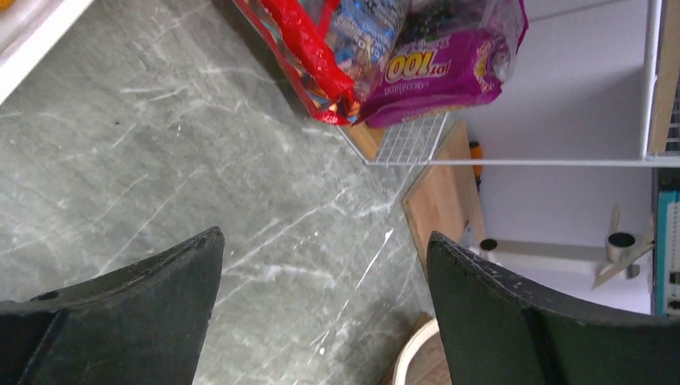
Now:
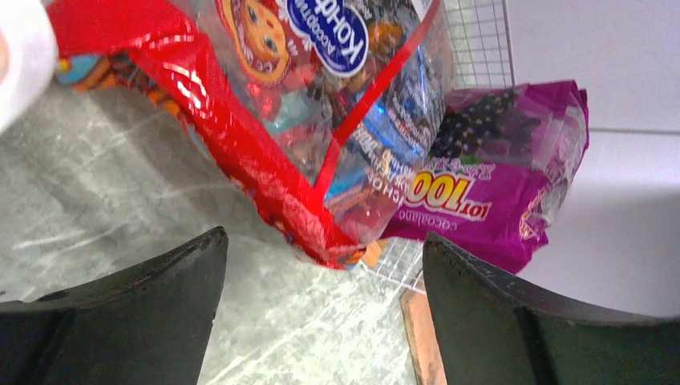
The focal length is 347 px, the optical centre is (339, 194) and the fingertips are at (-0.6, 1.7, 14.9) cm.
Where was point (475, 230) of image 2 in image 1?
[443, 81]
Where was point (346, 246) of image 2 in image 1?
[346, 84]
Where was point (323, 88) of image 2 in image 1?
out of view
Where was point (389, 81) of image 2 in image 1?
out of view
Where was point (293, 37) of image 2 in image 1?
out of view
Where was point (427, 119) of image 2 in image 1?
[394, 6]
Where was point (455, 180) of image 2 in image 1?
[422, 54]
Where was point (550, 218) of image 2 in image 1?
[502, 77]
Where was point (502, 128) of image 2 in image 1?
[453, 11]
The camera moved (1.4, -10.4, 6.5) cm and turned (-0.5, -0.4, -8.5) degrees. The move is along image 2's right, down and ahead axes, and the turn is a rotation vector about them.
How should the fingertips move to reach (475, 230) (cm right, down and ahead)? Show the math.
In image 1: (443, 81)
Lens distortion: small
With the camera's turn undone = (443, 81) rotated by (0.5, 0.4, 8.5) degrees = (462, 94)
Disparity in y = 94 − 230 = -136 px
Pixels from centre = 94 − 194 = -100 px
Depth = (focal length × move down − pixels from centre × move ahead) / disparity = (347 × (-10.4) − (-100) × 6.5) / (-136) = (-3608.8 − (-650)) / (-136) = -2958.8 / (-136) = 21.8 cm
Right of the camera = (x − centre x) × depth / focal length = (475 − 339) × 21.8 / 347 = 8.5 cm
Down from the camera = (y − centre y) × depth / focal length = (230 − 194) × 21.8 / 347 = 2.3 cm
Offset = (right, down, depth) − fingertips = (8.5, 2.3, 21.8) − (-0.6, 1.7, 14.9) = (9.1, 0.6, 6.9) cm
Between the fingers? no
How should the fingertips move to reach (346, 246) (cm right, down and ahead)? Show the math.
In image 1: (346, 84)
Lens distortion: small
With the camera's turn undone = (346, 84) rotated by (0.5, 0.4, 8.5) degrees = (365, 83)
Disparity in y = 83 − 246 = -163 px
Pixels from centre = 83 − 194 = -111 px
Depth = (focal length × move down − pixels from centre × move ahead) / disparity = (347 × (-10.4) − (-111) × 6.5) / (-163) = (-3608.8 − (-721.5)) / (-163) = -2887.3 / (-163) = 17.7 cm
Right of the camera = (x − centre x) × depth / focal length = (346 − 339) × 17.7 / 347 = 0.4 cm
Down from the camera = (y − centre y) × depth / focal length = (246 − 194) × 17.7 / 347 = 2.7 cm
Offset = (right, down, depth) − fingertips = (0.4, 2.7, 17.7) − (-0.6, 1.7, 14.9) = (1.0, 1.0, 2.8) cm
Between the fingers? no
